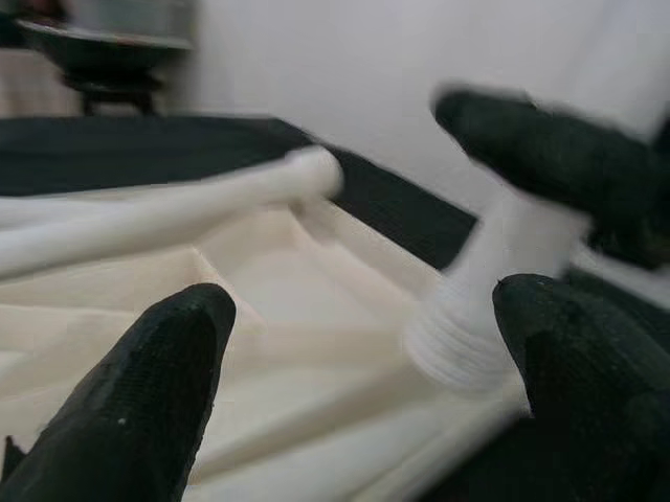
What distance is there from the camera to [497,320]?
3.89 inches

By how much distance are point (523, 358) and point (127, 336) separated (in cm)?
7.5

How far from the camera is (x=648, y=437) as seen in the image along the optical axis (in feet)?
0.19

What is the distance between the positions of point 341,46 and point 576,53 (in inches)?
17.28

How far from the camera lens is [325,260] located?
0.38 m

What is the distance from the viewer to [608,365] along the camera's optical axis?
0.214 ft

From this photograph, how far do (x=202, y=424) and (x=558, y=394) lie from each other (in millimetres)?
63

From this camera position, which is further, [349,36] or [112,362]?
[349,36]

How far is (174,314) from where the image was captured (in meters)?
0.08

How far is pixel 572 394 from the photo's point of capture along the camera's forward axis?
0.07 metres

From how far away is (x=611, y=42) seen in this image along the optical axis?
0.46 metres

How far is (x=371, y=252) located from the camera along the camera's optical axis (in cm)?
38.8

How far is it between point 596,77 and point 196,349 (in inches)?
21.88

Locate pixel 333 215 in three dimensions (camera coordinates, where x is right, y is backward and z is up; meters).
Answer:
(-0.006, -0.423, 0.035)

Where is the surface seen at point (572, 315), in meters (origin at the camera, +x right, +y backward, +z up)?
(0.042, -0.076, -0.012)

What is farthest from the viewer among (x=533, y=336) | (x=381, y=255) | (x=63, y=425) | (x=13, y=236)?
(x=381, y=255)

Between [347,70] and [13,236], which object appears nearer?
[13,236]

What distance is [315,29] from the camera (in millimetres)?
836

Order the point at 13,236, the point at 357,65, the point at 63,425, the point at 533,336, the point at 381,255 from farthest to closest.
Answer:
the point at 357,65 → the point at 381,255 → the point at 13,236 → the point at 533,336 → the point at 63,425

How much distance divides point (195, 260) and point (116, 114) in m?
0.55

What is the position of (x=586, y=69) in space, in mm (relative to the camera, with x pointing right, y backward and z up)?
(285, -486, 210)
